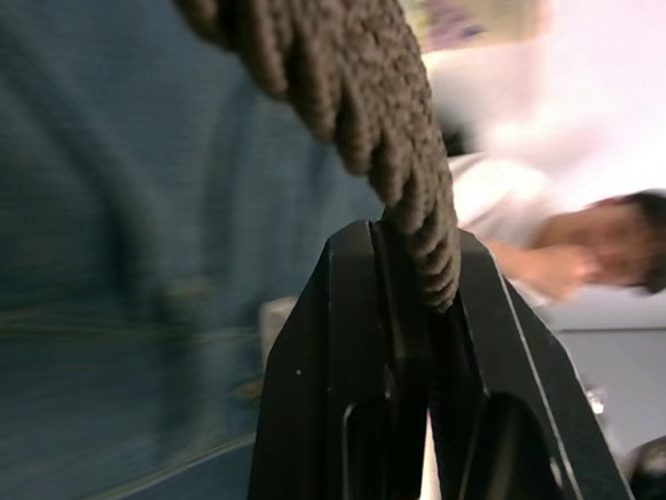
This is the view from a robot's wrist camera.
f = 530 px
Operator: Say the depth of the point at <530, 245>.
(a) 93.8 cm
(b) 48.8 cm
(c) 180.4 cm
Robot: (a)
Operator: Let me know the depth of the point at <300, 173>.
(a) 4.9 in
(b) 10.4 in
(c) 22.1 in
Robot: (b)
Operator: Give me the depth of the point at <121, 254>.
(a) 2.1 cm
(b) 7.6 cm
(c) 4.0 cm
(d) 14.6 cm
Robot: (d)
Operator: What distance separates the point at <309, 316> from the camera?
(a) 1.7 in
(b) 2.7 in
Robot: (b)
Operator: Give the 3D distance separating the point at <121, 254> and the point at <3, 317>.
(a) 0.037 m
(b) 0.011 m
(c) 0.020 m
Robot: (a)
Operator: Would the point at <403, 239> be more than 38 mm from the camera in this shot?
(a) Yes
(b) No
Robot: (a)
